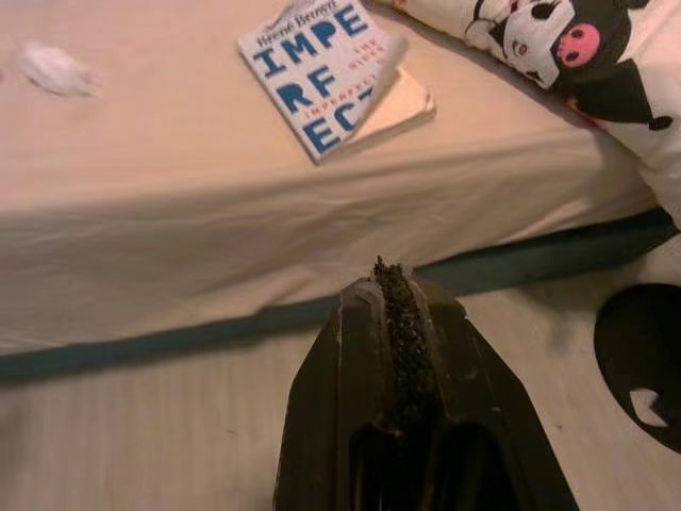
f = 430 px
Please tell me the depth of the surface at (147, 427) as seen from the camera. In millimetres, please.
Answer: Approximately 684 mm.
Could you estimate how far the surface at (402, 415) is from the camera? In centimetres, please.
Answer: That's 6.4 cm.
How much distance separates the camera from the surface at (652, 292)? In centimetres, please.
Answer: Somewhere near 90.0 cm.
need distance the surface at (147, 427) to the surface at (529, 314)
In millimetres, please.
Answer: 727 mm or so.
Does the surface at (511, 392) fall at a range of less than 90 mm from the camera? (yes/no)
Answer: Yes.
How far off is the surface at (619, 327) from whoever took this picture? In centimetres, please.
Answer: 85.8 cm.
